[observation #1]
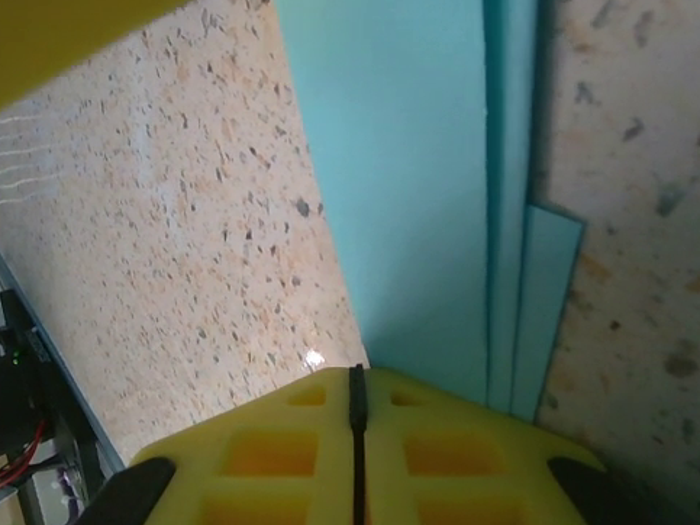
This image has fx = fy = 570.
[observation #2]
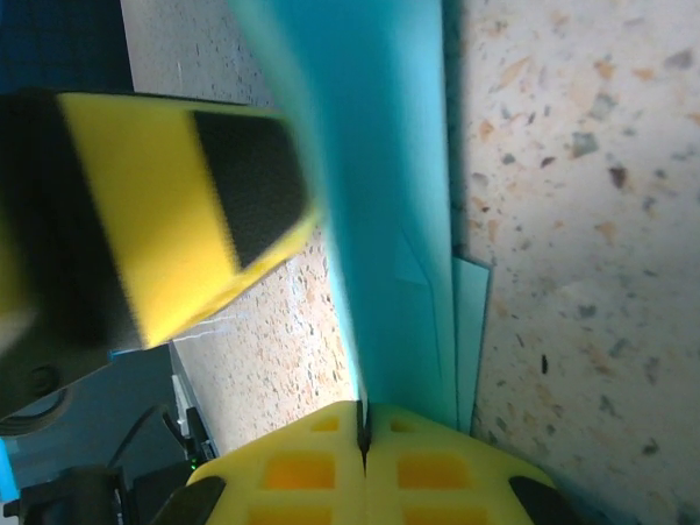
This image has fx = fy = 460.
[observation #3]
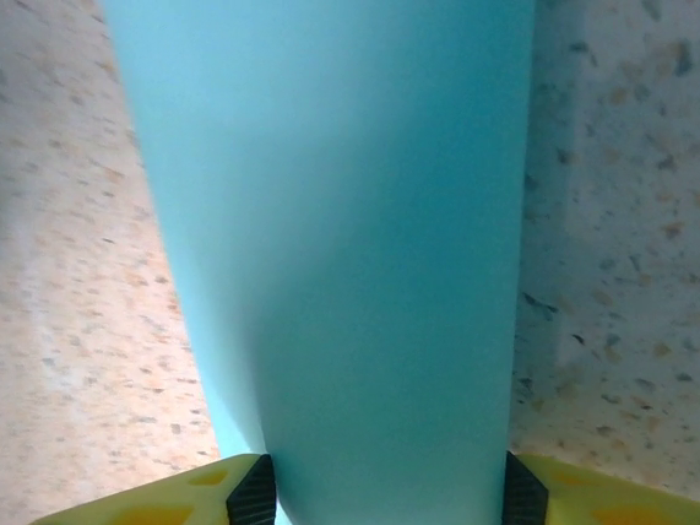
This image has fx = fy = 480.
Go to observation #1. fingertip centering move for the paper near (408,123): Right: 0 in / up: 2 in.
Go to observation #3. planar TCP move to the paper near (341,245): Left: 0 in / up: 2 in.
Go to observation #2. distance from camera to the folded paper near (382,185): 3 in.
